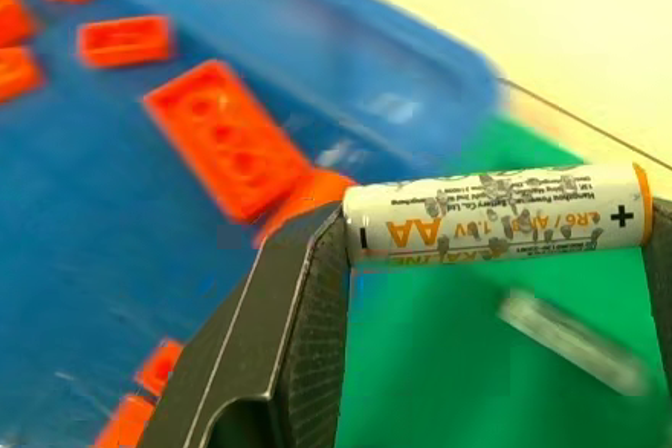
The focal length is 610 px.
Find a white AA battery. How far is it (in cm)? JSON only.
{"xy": [497, 216], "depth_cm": 9.3}
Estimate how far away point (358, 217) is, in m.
0.094
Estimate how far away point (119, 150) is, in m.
0.216
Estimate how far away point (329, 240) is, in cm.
8.6
